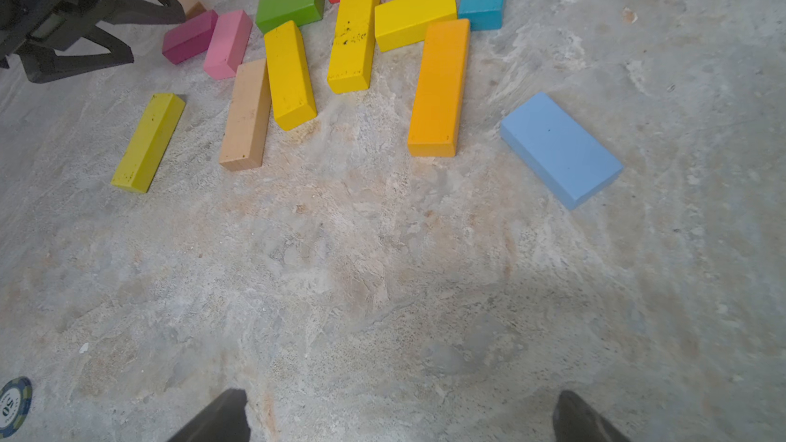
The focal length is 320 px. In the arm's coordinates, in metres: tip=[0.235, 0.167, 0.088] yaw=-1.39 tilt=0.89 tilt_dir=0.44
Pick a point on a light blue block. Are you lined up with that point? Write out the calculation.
Light blue block: at (561, 149)
Going straight down, the gripper lands at: (444, 384)
Gap right in the image ~ 0.072 m
Gap up in the image ~ 0.109 m
Image right, in the arm's axes = (cos(yaw), sin(yaw)) = (cos(-1.39), sin(-1.39)) = (0.180, -0.984)
Image up, in the arm's axes = (-sin(yaw), cos(yaw)) = (0.984, 0.180)
Move = gap right * image right + gap up * image up = 0.072 * (0.180, -0.984) + 0.109 * (0.984, 0.180) = (0.120, -0.051) m
Goal = tip + move = (0.235, 0.167) + (0.120, -0.051) = (0.355, 0.116) m
Length of the move = sqrt(0.120**2 + (-0.051)**2) = 0.130 m
Lined up (within 0.02 m)? 0.130 >= 0.02, so no
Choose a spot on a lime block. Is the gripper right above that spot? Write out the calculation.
Lime block: at (148, 143)
Going straight down, the gripper lands at: (444, 384)
Gap right in the image ~ -0.252 m
Gap up in the image ~ 0.177 m
Image right, in the arm's axes = (cos(yaw), sin(yaw)) = (cos(-1.39), sin(-1.39)) = (0.180, -0.984)
Image up, in the arm's axes = (-sin(yaw), cos(yaw)) = (0.984, 0.180)
Move = gap right * image right + gap up * image up = -0.252 * (0.180, -0.984) + 0.177 * (0.984, 0.180) = (0.129, 0.280) m
Goal = tip + move = (0.235, 0.167) + (0.129, 0.280) = (0.364, 0.447) m
Length of the move = sqrt(0.129**2 + 0.280**2) = 0.308 m
Lined up (within 0.02 m)? 0.308 >= 0.02, so no
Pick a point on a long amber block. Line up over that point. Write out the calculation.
Long amber block: at (441, 86)
Going straight down, the gripper lands at: (444, 384)
Gap right in the image ~ 0.010 m
Gap up in the image ~ 0.164 m
Image right, in the arm's axes = (cos(yaw), sin(yaw)) = (cos(-1.39), sin(-1.39)) = (0.180, -0.984)
Image up, in the arm's axes = (-sin(yaw), cos(yaw)) = (0.984, 0.180)
Move = gap right * image right + gap up * image up = 0.010 * (0.180, -0.984) + 0.164 * (0.984, 0.180) = (0.163, 0.020) m
Goal = tip + move = (0.235, 0.167) + (0.163, 0.020) = (0.398, 0.187) m
Length of the move = sqrt(0.163**2 + 0.020**2) = 0.164 m
Lined up before the move (within 0.02 m)? 0.164 >= 0.02, so no
